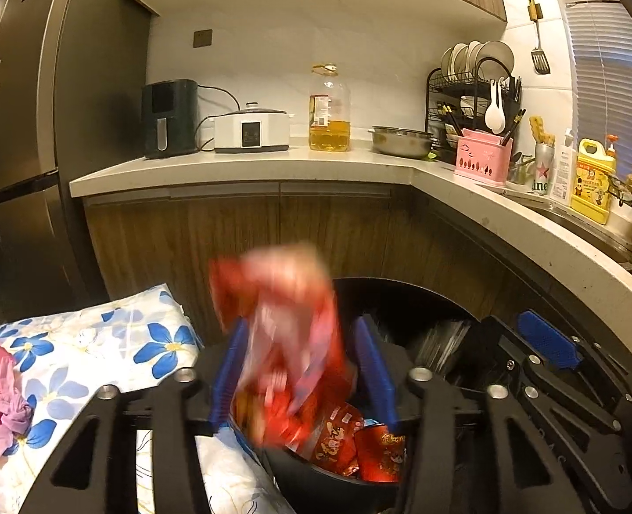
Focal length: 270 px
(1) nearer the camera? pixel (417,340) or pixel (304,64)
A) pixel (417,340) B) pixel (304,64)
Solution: A) pixel (417,340)
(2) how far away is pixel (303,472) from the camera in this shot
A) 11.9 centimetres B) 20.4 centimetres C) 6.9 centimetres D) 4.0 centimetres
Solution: A) 11.9 centimetres
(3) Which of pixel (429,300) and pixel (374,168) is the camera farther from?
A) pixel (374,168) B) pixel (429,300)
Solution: A) pixel (374,168)
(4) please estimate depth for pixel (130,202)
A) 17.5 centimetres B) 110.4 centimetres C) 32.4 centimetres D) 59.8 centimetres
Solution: D) 59.8 centimetres
